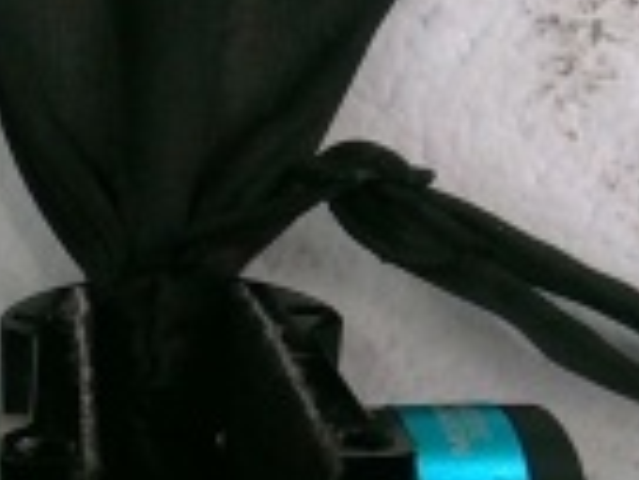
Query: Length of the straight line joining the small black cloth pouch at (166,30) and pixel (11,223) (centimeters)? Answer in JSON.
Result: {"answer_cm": 3.2}
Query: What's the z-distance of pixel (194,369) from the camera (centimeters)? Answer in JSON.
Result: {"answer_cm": 9.3}
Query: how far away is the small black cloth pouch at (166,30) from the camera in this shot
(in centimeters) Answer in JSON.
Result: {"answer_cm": 9.2}
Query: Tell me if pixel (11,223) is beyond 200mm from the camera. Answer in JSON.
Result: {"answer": false}
